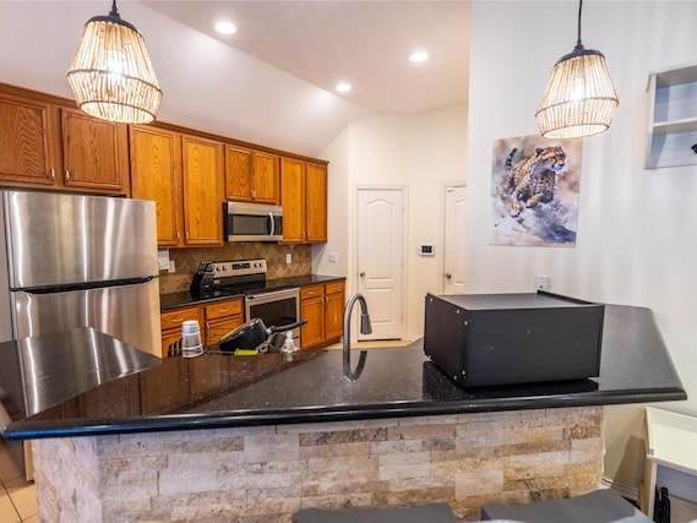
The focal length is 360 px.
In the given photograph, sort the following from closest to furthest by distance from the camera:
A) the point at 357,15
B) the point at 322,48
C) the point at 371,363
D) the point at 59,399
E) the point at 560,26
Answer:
the point at 59,399, the point at 371,363, the point at 560,26, the point at 357,15, the point at 322,48

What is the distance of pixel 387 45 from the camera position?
3.03 meters

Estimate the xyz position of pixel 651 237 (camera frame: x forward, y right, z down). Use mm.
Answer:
(1951, 1599, -130)

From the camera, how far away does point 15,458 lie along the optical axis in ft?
7.35

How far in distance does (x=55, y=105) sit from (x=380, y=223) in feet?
11.4

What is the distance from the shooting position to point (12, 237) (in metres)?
2.06

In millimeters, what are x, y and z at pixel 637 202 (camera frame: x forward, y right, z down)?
(1980, 1552, -317)

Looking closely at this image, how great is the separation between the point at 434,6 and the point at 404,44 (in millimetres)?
515

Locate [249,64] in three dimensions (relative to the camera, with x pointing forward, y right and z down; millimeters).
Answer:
(3245, -908, -1797)

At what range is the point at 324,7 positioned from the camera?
2521 millimetres

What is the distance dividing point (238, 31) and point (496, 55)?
76.0 inches

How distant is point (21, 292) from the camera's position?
2.10 metres

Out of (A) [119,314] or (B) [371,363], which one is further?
(A) [119,314]

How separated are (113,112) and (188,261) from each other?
244cm

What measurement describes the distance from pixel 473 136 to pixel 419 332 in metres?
3.05

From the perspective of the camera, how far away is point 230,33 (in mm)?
2818

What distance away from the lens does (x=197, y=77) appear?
10.1ft

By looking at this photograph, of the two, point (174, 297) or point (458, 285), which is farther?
point (458, 285)

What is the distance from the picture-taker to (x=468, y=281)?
8.37 feet

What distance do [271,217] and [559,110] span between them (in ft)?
10.3

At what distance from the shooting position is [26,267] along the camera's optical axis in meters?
2.11

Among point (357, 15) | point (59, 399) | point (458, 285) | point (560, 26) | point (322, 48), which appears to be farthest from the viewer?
point (458, 285)

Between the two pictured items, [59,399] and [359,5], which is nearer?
[59,399]
